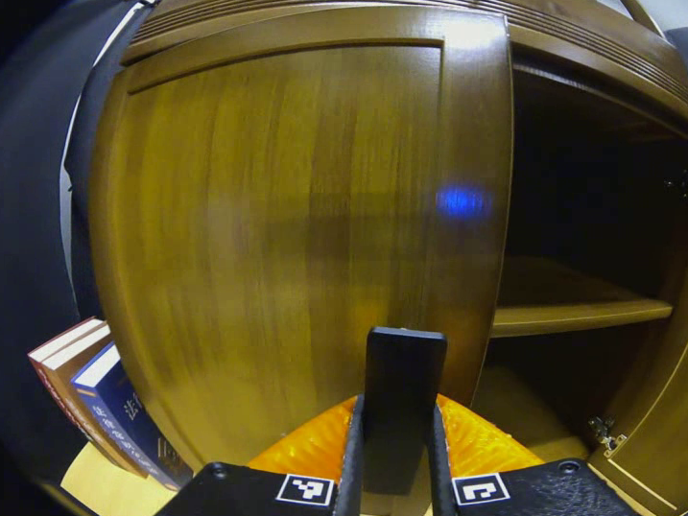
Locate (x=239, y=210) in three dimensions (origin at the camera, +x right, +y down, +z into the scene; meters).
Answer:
(-0.061, -0.031, 0.169)

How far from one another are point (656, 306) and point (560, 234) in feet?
0.78

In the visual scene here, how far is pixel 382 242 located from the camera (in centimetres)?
15.8

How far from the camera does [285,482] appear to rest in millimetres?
65

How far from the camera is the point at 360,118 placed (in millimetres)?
145

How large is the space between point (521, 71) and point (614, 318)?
250 millimetres

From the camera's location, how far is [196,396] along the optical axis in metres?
0.21

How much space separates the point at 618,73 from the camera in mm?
124

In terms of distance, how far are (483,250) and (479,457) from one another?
0.11 m

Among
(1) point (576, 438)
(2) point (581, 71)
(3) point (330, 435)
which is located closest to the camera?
(3) point (330, 435)

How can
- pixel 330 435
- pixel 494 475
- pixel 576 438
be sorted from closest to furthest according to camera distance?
pixel 494 475 → pixel 330 435 → pixel 576 438

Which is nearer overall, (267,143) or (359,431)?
(359,431)

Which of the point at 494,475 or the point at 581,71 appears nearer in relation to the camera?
the point at 494,475

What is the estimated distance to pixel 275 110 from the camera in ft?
0.49

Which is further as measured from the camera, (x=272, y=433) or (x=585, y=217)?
(x=585, y=217)

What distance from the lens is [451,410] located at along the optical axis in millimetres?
117

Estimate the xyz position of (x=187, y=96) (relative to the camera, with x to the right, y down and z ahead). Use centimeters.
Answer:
(-10.7, -11.6, 15.4)

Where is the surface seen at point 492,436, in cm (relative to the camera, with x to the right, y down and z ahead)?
(5.2, 7.6, 8.6)

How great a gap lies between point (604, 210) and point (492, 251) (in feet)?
1.10

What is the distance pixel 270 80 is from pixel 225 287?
5.58 inches

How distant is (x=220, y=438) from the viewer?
22.0cm

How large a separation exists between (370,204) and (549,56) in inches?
7.26

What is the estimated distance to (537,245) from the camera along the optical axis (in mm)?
421
